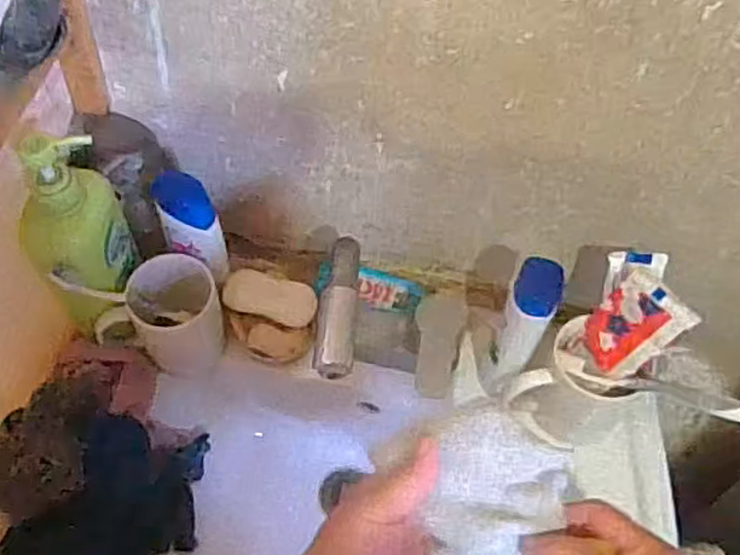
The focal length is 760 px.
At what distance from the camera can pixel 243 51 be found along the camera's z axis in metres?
0.61

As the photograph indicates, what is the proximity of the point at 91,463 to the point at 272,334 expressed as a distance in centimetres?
20.8

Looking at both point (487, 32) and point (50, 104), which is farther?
point (50, 104)

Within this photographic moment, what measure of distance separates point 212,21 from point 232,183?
0.594ft

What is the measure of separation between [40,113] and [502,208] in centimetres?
40.8

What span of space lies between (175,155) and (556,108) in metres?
0.35

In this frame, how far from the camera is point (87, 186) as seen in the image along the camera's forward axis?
1.993 ft

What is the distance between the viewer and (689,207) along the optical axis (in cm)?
65.0

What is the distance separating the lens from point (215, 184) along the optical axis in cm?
73.6

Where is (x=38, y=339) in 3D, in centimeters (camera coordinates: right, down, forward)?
(-33.8, 6.3, 72.8)

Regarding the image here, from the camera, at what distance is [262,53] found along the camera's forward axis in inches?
23.95

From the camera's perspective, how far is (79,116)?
0.67m

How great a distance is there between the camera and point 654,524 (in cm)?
68.5

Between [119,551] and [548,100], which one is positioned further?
[119,551]

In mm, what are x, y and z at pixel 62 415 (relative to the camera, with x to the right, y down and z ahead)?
(-278, 123, 645)

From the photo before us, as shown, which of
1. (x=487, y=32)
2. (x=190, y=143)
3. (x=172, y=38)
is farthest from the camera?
(x=190, y=143)

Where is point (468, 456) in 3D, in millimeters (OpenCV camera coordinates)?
(53, 104, 447)

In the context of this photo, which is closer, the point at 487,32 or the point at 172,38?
the point at 487,32

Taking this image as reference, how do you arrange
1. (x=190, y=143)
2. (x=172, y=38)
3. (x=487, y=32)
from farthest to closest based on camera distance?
(x=190, y=143) → (x=172, y=38) → (x=487, y=32)

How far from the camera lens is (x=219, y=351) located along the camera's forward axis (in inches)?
28.81

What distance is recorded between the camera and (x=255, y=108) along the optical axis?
657 mm

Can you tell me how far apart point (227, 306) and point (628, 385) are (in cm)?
35.7

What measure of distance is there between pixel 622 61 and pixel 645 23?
3.0cm
